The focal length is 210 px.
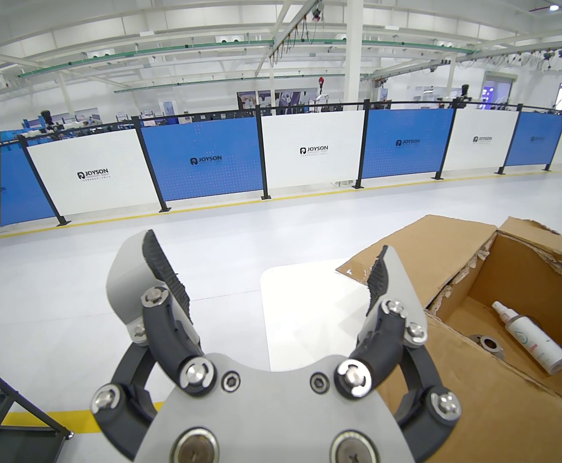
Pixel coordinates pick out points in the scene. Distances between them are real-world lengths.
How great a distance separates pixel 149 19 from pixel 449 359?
33.476 ft

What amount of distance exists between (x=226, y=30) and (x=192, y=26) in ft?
3.753

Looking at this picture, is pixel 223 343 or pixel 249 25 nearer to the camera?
pixel 223 343

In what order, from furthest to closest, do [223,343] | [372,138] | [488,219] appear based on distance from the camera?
[372,138] > [488,219] > [223,343]

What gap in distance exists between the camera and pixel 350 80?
2.720 meters

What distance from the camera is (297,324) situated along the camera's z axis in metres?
0.403

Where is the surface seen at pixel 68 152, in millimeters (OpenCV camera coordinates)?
(-2442, -1003, 2343)

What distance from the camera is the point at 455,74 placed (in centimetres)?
800.6

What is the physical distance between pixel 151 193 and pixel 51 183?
1.227 metres

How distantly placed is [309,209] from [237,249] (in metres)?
1.074

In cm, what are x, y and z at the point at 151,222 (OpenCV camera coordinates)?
(-146.2, -16.9, 248.7)

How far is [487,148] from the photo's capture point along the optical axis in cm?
315.8

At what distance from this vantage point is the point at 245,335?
3.799 ft

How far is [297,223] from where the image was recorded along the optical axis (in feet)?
7.277

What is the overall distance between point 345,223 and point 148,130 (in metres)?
2.482

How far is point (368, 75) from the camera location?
841.5cm

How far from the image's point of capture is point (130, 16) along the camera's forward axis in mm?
6017

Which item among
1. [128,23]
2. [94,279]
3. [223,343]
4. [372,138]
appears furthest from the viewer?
[128,23]

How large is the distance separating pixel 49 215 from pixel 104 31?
768.1 centimetres

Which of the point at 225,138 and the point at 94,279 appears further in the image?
the point at 225,138

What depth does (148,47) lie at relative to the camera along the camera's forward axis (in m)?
6.559

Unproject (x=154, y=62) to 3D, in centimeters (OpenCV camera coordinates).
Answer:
(-435.7, -640.8, 729.2)

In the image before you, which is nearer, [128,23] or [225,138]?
[225,138]
